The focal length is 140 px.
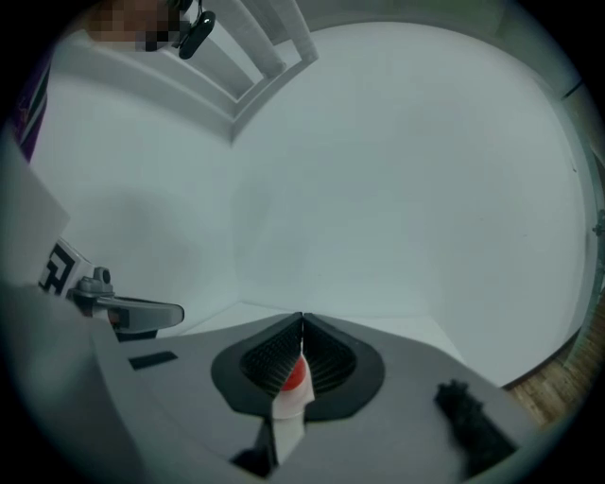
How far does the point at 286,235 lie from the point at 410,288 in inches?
18.14

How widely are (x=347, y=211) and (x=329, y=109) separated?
416 millimetres

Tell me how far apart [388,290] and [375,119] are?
0.582 meters

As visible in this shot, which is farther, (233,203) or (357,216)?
(233,203)

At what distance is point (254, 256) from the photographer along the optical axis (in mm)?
594

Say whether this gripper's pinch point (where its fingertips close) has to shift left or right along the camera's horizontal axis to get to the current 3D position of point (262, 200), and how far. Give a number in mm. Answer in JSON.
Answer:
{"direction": "left", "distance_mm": 162}

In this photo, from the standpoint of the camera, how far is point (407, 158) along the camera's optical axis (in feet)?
1.160

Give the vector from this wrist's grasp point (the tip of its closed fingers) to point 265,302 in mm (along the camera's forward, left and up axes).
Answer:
(486, 162, -221)

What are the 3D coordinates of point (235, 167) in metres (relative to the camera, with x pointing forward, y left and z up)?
(0.612, 0.328, 0.356)

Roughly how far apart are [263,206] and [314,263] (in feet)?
1.000

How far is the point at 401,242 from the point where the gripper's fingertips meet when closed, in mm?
414

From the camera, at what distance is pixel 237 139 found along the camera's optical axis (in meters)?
0.603

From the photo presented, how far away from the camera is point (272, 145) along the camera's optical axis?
529 millimetres

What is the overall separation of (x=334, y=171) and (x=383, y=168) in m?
0.160

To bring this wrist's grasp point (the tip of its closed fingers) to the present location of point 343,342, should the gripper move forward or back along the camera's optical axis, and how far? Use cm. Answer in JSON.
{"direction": "back", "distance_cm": 4.4}

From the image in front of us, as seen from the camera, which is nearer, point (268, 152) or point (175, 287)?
point (175, 287)

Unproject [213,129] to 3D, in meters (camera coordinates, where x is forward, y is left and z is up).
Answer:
(0.517, 0.436, 0.537)

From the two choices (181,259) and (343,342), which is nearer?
(343,342)

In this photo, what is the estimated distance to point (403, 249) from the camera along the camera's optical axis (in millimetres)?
383

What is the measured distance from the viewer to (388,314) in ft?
1.333

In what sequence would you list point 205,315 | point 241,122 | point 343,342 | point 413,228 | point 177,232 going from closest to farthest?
point 343,342
point 413,228
point 177,232
point 205,315
point 241,122

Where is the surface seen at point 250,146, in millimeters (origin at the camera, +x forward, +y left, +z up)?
(575, 250, 440)

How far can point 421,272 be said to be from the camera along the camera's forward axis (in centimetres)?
36.2

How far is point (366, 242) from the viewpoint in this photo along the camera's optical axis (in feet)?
1.397

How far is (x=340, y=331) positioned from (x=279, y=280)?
0.507 metres

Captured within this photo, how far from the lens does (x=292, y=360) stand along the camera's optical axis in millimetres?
88

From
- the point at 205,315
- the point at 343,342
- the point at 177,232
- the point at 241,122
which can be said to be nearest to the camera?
the point at 343,342
